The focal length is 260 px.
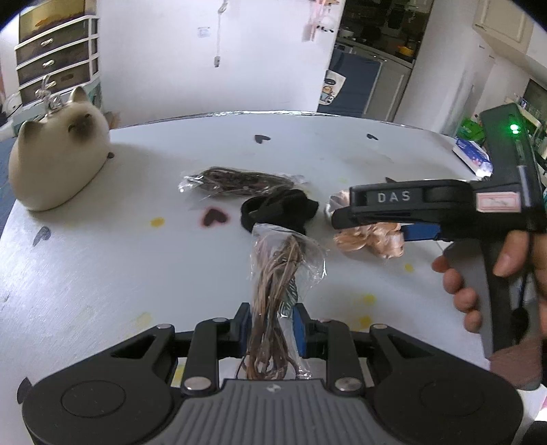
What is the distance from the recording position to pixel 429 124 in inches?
63.44

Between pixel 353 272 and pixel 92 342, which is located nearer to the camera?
pixel 92 342

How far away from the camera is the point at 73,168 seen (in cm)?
22.8

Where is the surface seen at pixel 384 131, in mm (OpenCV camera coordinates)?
(269, -287, 530)

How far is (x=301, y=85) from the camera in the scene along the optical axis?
3.869 ft

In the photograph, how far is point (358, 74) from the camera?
1.233m

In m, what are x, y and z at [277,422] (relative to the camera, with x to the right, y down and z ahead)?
(0.001, 0.038, 0.048)

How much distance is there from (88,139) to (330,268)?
13.06 inches

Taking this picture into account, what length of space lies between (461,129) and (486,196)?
2.291 m

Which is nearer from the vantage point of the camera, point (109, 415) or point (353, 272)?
point (109, 415)

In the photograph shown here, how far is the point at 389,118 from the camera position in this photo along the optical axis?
6.594ft

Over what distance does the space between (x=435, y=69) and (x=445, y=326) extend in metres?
2.190

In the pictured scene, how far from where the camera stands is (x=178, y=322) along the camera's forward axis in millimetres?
188

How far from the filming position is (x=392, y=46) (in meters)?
1.749

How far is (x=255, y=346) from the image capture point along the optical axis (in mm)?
132

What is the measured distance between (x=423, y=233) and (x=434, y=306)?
8.5 cm

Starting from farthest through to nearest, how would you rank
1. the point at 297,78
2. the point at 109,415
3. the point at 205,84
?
the point at 297,78
the point at 205,84
the point at 109,415

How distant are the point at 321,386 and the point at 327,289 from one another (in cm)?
17.4

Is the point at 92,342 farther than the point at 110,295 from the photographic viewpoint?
No

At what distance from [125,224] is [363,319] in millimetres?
257

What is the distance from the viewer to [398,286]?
0.245m

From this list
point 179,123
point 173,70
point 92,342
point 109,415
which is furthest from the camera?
point 173,70

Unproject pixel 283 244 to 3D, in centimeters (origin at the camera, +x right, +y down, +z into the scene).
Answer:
(0.7, -0.3, 16.7)
